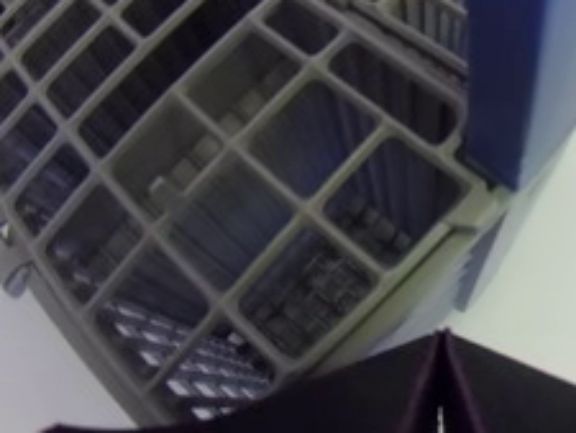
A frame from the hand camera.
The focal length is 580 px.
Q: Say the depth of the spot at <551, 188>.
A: 20.1 cm
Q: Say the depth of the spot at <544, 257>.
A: 19.3 cm
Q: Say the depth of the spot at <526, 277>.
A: 19.2 cm
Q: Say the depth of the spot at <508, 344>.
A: 18.6 cm
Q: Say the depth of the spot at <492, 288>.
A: 19.3 cm
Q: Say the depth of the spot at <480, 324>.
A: 19.0 cm
